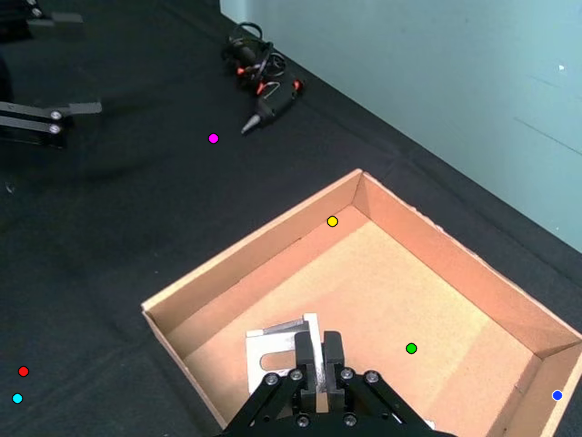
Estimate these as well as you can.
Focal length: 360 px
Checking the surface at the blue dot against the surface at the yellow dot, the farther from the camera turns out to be the surface at the yellow dot.
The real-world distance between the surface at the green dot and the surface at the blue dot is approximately 3.3 inches.
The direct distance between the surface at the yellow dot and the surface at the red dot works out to 9.4 inches.
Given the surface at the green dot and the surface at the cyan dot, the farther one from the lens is the surface at the green dot.
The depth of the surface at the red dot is 8.4 inches.
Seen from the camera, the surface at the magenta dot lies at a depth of 14.5 inches.
